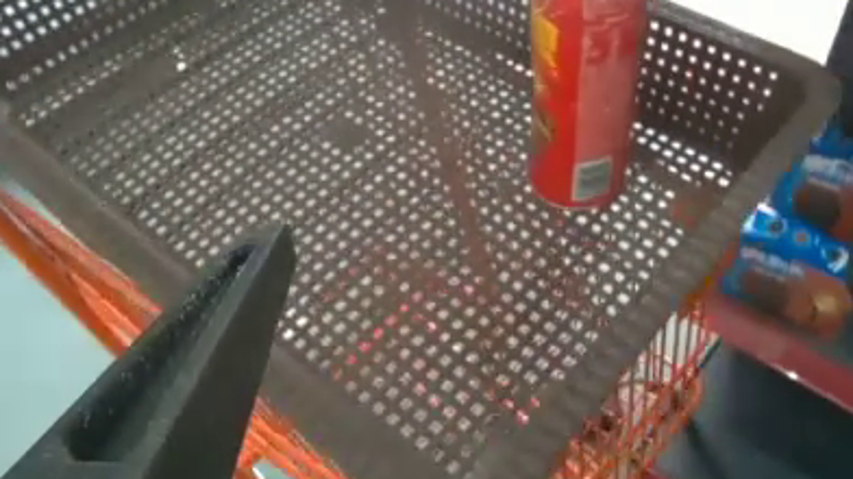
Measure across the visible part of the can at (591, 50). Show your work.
Actual size ≈ 5.5 cm
Edge pixels: (532, 50), (638, 50)
Apparent size = 638 - 532 = 106 px
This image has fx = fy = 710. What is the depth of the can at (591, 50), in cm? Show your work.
Distance = focal length · actual size / apparent size = 710 · 5.5 / 106 = 36.8 cm
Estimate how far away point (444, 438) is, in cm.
37.6
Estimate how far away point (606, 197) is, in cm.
45.5
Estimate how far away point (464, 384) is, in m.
0.39
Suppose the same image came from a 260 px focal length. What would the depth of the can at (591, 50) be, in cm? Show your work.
Distance = focal length · actual size / apparent size = 260 · 5.5 / 106 = 13.5 cm
